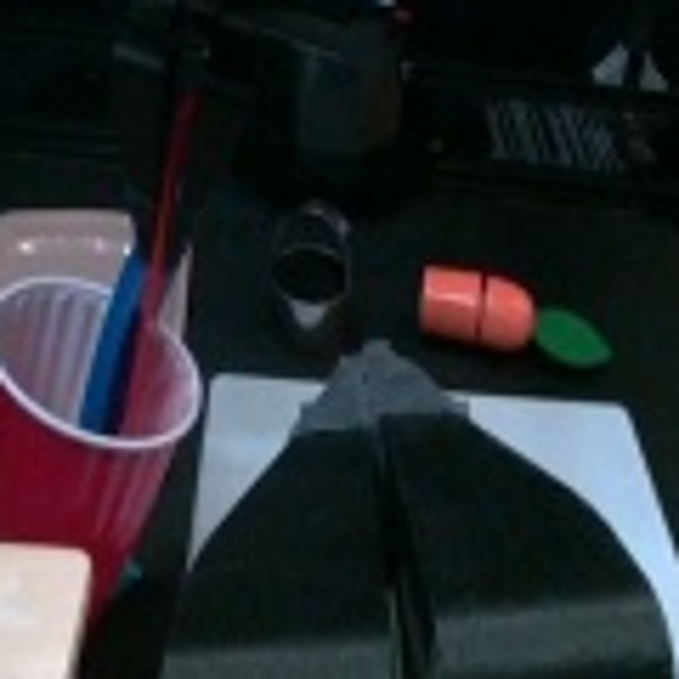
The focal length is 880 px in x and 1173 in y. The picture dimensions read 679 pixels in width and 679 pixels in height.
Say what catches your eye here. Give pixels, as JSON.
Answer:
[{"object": "cup", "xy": [87, 438]}]

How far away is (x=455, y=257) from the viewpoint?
731mm

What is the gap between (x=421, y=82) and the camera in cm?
96.1

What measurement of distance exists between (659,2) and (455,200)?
38.8 centimetres

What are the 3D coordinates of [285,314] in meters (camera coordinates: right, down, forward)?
(-0.039, -0.015, 0.634)

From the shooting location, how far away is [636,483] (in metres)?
0.573

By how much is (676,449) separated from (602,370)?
7.4 cm

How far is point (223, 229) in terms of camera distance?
2.397ft

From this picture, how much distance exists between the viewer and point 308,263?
0.684 meters

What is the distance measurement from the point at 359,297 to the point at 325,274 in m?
0.030

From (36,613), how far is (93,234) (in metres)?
0.440

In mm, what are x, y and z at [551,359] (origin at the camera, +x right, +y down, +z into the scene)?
(157, 10, 646)

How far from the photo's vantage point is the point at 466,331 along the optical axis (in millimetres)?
647

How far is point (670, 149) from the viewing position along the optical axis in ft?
3.127

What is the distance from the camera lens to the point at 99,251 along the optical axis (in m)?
0.700
